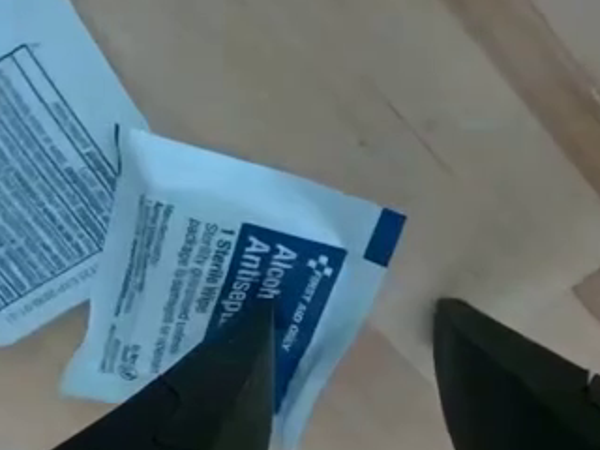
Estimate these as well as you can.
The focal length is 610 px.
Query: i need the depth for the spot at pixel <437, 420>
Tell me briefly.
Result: The depth is 0.108m.
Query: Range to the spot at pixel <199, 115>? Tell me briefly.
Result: 0.087m or so.
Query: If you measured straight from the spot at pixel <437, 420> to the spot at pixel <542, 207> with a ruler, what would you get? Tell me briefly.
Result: Roughly 0.043m in a straight line.
